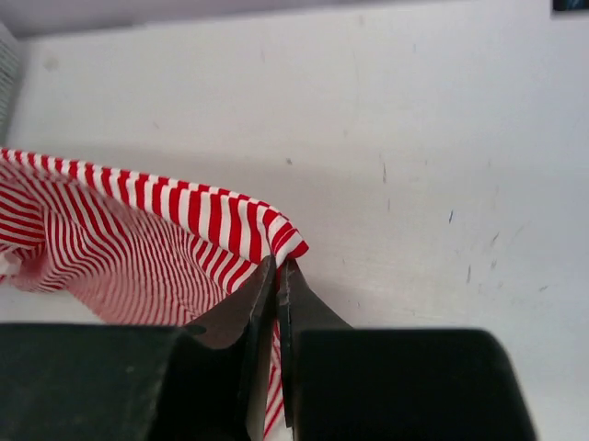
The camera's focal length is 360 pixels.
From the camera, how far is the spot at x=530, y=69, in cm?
39.0
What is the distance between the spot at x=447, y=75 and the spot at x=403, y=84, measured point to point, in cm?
5.0
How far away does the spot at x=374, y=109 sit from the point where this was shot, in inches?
16.8
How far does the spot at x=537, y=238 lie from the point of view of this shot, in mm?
344
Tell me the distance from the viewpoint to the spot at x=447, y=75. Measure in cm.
41.3
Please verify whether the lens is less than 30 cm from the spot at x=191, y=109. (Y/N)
N.
